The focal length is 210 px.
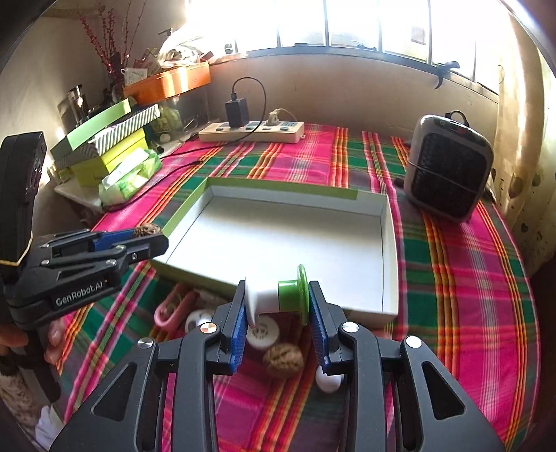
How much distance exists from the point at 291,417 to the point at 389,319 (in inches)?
4.25

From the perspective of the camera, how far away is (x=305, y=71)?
1.504 ft

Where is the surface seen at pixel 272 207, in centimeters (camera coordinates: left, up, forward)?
(0.5, 3.4, 27.7)

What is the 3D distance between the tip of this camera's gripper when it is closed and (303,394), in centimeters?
9.1

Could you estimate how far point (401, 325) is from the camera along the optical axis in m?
0.158

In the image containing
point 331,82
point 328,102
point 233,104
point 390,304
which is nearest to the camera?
point 390,304

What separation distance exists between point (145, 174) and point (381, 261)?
0.430 m

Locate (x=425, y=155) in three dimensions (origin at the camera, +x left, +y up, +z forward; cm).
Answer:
(-18.5, 9.7, 20.6)

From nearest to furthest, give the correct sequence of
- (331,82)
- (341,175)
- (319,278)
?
(319,278) → (341,175) → (331,82)

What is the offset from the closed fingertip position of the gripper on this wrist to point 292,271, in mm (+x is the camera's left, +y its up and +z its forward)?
(-15, -1, 80)

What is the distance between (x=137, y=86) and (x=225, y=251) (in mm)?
601

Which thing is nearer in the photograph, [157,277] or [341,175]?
[157,277]

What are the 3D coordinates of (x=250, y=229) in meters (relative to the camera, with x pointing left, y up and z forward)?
(0.031, 0.005, 0.254)

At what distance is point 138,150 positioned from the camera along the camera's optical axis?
0.367 m

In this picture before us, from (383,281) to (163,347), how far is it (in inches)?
7.61

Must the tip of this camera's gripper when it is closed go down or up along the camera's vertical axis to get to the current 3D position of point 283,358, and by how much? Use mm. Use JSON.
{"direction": "down", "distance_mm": 53}

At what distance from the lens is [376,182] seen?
0.299m

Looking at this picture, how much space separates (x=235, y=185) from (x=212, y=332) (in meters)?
0.234

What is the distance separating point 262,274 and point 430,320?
0.176 meters

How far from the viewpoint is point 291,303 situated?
0.330 feet

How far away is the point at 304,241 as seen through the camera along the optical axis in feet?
0.766

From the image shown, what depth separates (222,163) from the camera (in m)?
0.385

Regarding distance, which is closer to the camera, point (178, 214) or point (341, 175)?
point (178, 214)

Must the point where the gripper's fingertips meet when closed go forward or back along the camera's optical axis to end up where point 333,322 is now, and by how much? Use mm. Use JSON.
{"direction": "back", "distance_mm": 50}

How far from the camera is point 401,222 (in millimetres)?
242

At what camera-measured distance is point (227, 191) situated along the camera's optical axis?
11.52 inches

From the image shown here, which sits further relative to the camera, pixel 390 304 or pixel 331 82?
pixel 331 82
